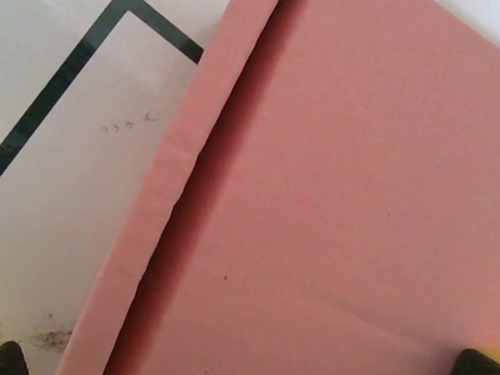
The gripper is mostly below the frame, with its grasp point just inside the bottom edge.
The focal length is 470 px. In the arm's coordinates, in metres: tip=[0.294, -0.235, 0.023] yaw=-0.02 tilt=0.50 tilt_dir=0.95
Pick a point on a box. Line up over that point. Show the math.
Box: pixel (367, 217)
Going straight down, the gripper lands at: (241, 365)
Offset right in the picture ~ 0.018 m
Offset up in the picture ~ 0.031 m
Picture right, in the arm's axes = (cos(yaw), sin(yaw)) = (cos(-0.02), sin(-0.02)) = (1.000, -0.020)
Picture up, in the arm's axes = (-sin(yaw), cos(yaw)) = (0.020, 1.000)
Move = offset right * picture right + offset up * picture up = 0.018 * (1.000, -0.020) + 0.031 * (0.020, 1.000) = (0.019, 0.031) m
Goal = tip + move = (0.294, -0.235) + (0.019, 0.031) = (0.313, -0.204) m
Distance to move = sqrt(0.019**2 + 0.031**2) = 0.036 m
Already lined up (within 0.02 m)? 0.036 >= 0.02, so no
